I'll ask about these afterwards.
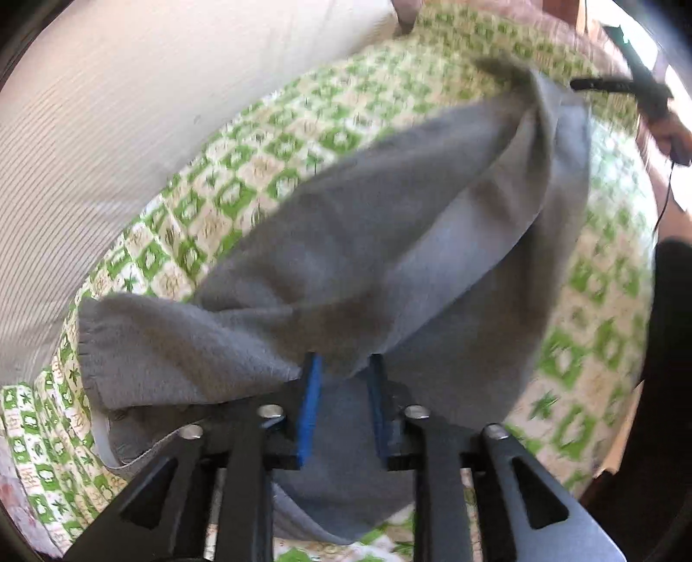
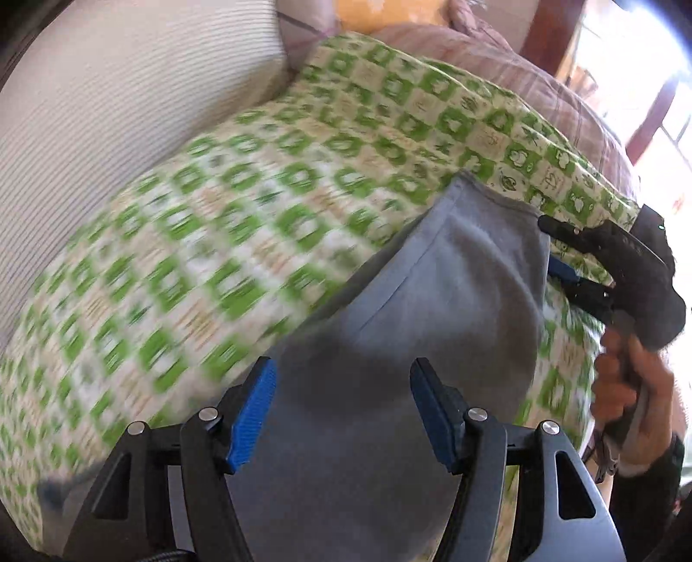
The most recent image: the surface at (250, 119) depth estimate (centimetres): 27.5
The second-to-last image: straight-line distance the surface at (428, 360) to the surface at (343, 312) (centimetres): 5.7
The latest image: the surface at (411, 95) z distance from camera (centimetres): 25.2
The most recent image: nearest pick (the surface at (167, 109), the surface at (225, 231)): surface at (225, 231)
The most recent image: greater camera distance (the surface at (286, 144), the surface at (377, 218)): surface at (286, 144)
